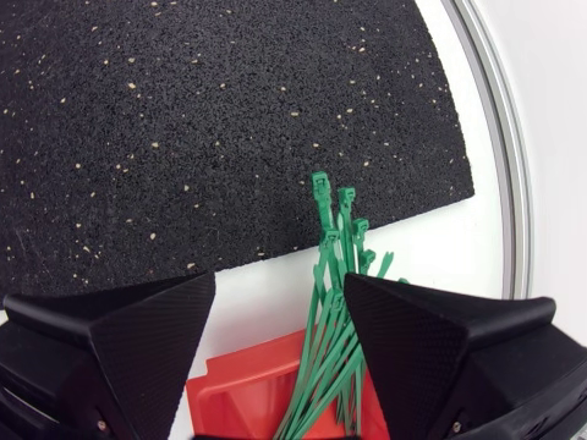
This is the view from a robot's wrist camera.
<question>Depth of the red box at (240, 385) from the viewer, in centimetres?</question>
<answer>16.7 centimetres</answer>
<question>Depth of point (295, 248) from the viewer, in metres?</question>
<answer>0.227 metres</answer>
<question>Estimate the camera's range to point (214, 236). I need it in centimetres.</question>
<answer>21.1 centimetres</answer>
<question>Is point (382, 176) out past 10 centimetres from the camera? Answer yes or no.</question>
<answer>Yes</answer>
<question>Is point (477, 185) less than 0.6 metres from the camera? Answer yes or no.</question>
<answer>Yes</answer>
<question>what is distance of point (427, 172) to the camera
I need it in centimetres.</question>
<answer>25.6 centimetres</answer>
